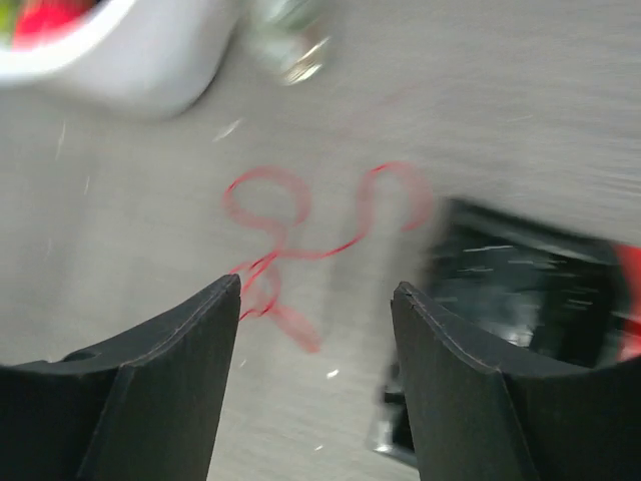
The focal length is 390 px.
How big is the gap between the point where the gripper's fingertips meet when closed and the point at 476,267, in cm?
18.2

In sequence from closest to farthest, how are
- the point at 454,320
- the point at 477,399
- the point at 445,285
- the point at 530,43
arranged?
the point at 477,399 → the point at 454,320 → the point at 445,285 → the point at 530,43

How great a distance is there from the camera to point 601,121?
307 millimetres

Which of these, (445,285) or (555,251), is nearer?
(555,251)

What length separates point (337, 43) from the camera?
358 millimetres

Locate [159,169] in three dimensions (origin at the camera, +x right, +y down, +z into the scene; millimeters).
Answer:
(-158, -68, 380)

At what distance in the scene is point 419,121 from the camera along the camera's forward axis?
335 millimetres

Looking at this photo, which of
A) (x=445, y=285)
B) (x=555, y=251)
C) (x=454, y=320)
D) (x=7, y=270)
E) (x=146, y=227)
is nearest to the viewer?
(x=454, y=320)

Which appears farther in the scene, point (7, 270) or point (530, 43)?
point (7, 270)

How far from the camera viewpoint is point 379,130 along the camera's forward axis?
34.1 centimetres

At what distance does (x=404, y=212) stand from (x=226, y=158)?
171mm

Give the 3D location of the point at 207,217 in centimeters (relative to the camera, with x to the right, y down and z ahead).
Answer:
(-10.6, -2.1, 36.5)

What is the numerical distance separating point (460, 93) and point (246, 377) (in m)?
0.305

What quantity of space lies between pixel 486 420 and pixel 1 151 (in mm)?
533

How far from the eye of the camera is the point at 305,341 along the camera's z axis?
13.19 inches

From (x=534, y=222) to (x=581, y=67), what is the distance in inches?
5.75

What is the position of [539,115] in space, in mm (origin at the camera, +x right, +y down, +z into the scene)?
(177, -101, 316)

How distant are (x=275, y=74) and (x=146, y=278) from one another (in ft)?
0.746

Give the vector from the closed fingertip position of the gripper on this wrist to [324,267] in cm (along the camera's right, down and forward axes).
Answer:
(0.4, 0.5, 18.9)

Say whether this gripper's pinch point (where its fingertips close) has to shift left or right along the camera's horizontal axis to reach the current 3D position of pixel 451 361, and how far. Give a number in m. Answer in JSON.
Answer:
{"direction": "right", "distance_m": 0.031}

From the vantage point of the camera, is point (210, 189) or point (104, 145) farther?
point (104, 145)

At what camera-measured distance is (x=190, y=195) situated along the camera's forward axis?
371mm

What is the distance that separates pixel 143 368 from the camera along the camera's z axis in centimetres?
7.1

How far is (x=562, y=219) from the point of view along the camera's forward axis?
0.305 m

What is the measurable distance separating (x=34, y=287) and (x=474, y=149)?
1.452 feet

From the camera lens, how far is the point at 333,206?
34.2 centimetres

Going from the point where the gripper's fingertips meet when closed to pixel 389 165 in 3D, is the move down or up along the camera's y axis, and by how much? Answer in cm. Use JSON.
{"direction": "up", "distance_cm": 8.2}
